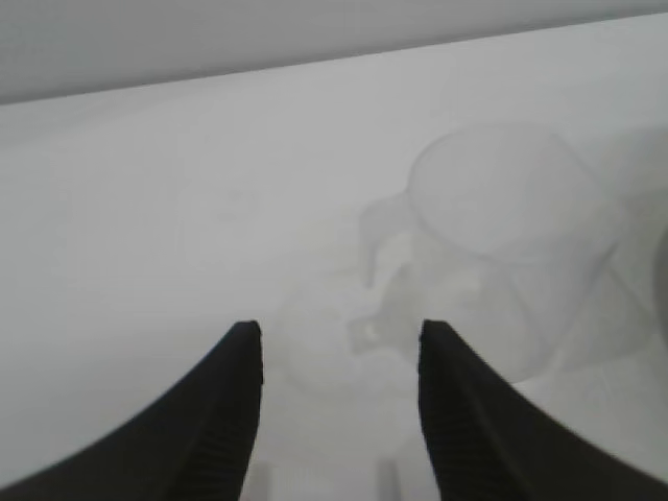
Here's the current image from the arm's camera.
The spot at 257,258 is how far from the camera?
It's roughly 0.259 m from the lens.

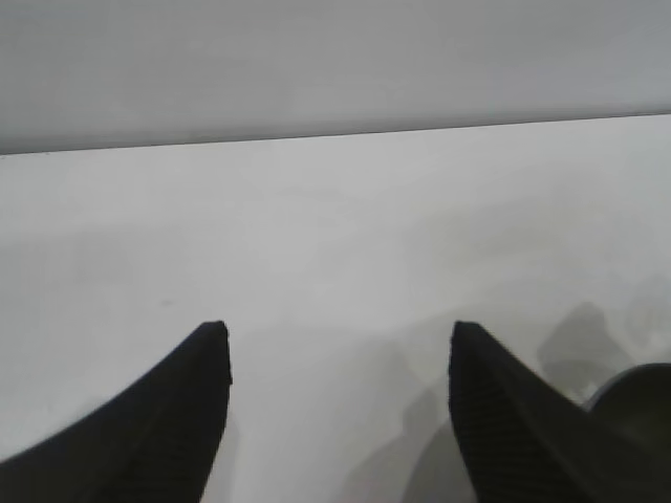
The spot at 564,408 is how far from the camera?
It's roughly 0.084 m from the lens.

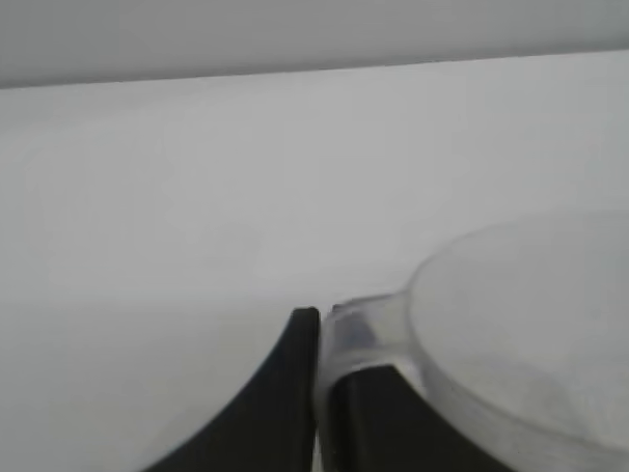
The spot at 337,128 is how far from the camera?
It's roughly 0.286 m from the lens.

